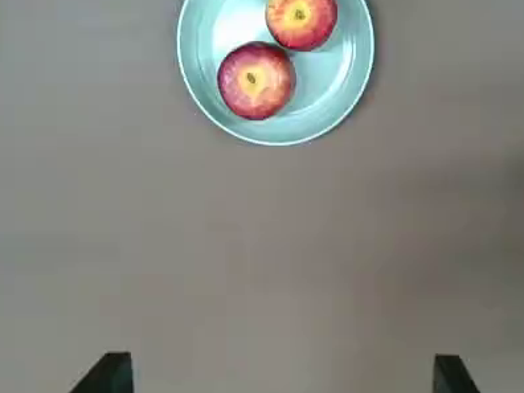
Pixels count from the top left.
Question: how much do we translate the arm in the plane perpendicular to the gripper's axis to target the green plate near (221,17)
Answer: 93 mm to the left and 186 mm up

Question: My hand camera: how far up or down to the apple near (301,4) from my aim?
Answer: 184 mm up

Question: Question for the scene: gripper goes 640 mm ahead in its facing direction — is the green plate near (221,17) still beyond it? (Y/N)
Answer: N

Question: how far is the apple near (301,4) in front of gripper along the direction its pointing
Answer: 334 mm

